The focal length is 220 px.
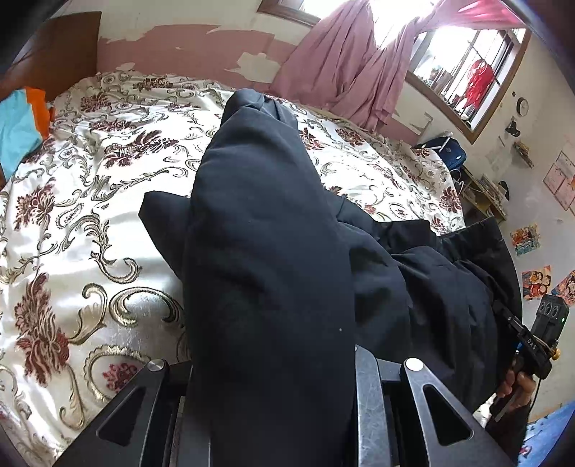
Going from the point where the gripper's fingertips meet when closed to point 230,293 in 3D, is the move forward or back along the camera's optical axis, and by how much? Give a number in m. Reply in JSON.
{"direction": "back", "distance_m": 0.059}

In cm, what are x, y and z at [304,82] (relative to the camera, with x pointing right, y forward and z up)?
(10.7, 92.5, 87.8)

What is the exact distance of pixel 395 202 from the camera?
50.4cm

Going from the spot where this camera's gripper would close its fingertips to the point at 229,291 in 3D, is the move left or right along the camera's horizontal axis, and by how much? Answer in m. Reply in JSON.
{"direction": "left", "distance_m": 0.018}

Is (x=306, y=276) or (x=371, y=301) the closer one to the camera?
(x=306, y=276)

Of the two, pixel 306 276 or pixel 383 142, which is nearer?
pixel 306 276

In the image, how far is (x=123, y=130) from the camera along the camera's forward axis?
0.422m

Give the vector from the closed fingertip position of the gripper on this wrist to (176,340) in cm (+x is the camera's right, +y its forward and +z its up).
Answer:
(-8.8, 2.5, -4.1)

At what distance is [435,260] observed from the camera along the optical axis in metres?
0.178

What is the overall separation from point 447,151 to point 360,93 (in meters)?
0.707

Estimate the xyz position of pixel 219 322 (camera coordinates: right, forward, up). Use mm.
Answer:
(-22, 68, -25)

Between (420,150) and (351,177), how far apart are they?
3.186 feet

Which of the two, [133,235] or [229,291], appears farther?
[133,235]

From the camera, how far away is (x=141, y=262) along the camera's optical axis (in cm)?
18.6

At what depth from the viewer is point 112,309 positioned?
0.147m

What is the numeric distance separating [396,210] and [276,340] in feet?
1.687

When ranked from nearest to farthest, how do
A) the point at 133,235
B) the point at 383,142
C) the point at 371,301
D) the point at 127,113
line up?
the point at 371,301 < the point at 133,235 < the point at 127,113 < the point at 383,142

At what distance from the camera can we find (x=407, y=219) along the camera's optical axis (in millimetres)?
480

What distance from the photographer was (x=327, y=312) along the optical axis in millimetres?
75

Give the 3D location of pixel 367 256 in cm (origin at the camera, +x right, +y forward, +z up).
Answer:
(5.4, 13.6, -0.6)

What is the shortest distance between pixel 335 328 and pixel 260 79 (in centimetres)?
128.7

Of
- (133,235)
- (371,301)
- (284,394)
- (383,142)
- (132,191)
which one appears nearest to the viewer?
(284,394)

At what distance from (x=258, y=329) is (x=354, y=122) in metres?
1.326

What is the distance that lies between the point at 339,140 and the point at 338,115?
37.5cm

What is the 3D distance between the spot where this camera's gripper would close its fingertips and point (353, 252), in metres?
0.054

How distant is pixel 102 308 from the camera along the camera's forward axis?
143 mm

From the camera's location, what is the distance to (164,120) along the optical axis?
41.4cm
